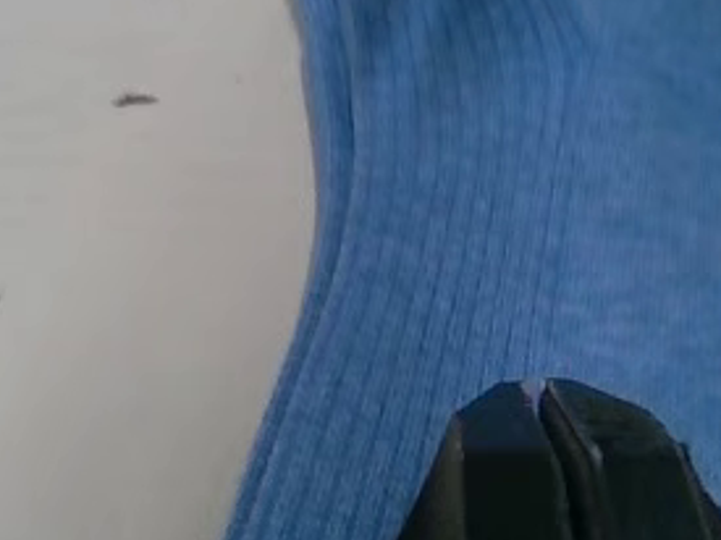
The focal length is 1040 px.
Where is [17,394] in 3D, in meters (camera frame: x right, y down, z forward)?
(-0.049, 0.018, 0.151)

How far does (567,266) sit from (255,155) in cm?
5.7

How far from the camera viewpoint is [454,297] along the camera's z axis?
0.491ft

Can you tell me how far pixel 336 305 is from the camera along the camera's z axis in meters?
0.149

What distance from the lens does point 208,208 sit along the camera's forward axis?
17.0 centimetres

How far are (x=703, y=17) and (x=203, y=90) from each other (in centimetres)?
9.3

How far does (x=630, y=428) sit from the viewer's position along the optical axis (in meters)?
0.077

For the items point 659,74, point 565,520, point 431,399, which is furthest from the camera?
point 659,74

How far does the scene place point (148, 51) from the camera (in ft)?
0.637

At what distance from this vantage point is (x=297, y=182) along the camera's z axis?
0.567 ft

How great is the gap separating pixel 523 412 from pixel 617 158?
0.093 metres

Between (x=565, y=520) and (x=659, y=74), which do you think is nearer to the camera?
(x=565, y=520)

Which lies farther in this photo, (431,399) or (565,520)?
(431,399)

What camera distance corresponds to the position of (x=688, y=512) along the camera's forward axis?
6.8 cm

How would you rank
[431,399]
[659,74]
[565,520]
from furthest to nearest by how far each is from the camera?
[659,74] → [431,399] → [565,520]

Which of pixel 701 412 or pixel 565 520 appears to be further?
pixel 701 412

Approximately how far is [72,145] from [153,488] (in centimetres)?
6.9

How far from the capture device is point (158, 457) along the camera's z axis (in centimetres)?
14.2

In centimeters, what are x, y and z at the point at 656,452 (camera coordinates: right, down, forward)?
(2.1, 1.3, 7.3)

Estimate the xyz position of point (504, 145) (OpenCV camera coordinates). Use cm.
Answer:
(2.4, -2.0, 16.8)

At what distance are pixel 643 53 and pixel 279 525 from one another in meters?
0.108

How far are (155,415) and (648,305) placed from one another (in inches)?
2.86

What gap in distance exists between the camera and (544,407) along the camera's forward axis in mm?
83
